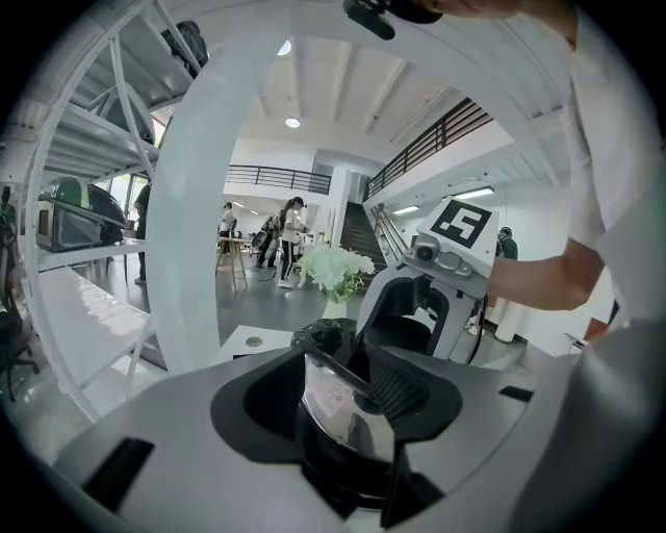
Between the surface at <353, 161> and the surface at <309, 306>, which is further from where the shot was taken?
The surface at <353, 161>.
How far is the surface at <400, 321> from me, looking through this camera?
It's roughly 18.0 centimeters from the lens.
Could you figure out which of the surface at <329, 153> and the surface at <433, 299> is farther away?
It's the surface at <329, 153>.
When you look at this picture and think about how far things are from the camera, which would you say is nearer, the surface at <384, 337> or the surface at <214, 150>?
I'd say the surface at <384, 337>.
